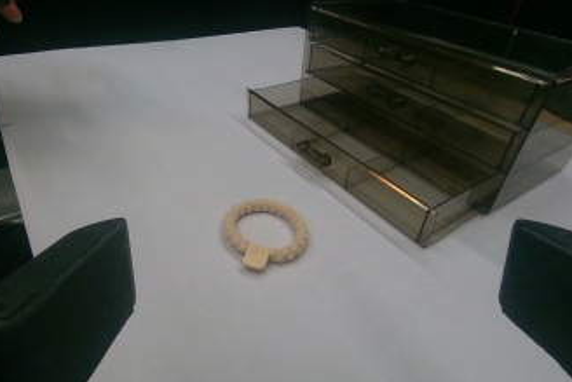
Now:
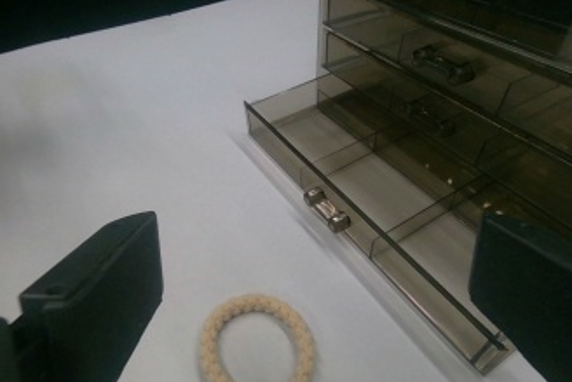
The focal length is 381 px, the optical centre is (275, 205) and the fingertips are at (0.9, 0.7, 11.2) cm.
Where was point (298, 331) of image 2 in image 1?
[295, 218]
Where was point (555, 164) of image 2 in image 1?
[466, 116]
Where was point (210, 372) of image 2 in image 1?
[233, 236]
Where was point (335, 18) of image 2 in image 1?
[319, 35]
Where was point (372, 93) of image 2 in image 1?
[344, 87]
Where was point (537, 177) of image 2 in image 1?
[456, 126]
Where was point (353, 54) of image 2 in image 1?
[331, 65]
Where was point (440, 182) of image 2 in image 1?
[392, 142]
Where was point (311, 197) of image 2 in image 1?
[301, 148]
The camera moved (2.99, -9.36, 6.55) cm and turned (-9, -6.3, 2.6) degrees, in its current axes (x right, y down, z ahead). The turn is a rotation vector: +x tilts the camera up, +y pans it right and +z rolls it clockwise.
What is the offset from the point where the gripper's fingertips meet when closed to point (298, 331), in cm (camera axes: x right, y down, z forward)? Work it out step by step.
In image 1: (295, 218)
Lens distortion: small
Without the rotation = (295, 218) rotated by (9, 6.3, -2.6) degrees = (337, 156)
Shift in y = 156 - 331 = -175 px
Pixels from centre = 156 - 205 = -49 px
Depth = (focal length × move down - pixels from centre × move ahead) / shift = (381 × (-9.36) - (-49) × 6.55) / (-175) = (-3566.16 - (-320.95)) / (-175) = -3245.21 / (-175) = 18.5 cm
Right of the camera = (x - centre x) × depth / focal length = (298 - 275) × 18.5 / 381 = 1.1 cm
Down from the camera = (y - centre y) × depth / focal length = (331 - 205) × 18.5 / 381 = 6.1 cm
From the fingertips = (right, down, depth) - fingertips = (1.1, 6.1, 18.5) - (0.9, 0.7, 11.2) = (0.2, 5.4, 7.3) cm
Is that point where the fingertips would close? no
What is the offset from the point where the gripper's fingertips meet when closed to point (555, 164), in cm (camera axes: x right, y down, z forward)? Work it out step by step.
In image 1: (466, 116)
Lens distortion: small
Without the rotation = (466, 116) rotated by (9, 6.3, -2.6) degrees = (528, 30)
Shift in y = 30 - 164 = -134 px
Pixels from centre = 30 - 205 = -175 px
Depth = (focal length × move down - pixels from centre × move ahead) / shift = (381 × (-9.36) - (-175) × 6.55) / (-134) = (-3566.16 - (-1146.25)) / (-134) = -2419.91 / (-134) = 18.1 cm
Right of the camera ≈ 13.5 cm
Down from the camera ≈ -2.0 cm
From the fingertips = (right, down, depth) - fingertips = (13.5, -2.0, 18.1) - (0.9, 0.7, 11.2) = (12.6, -2.7, 6.9) cm
Is that point where the fingertips would close? no
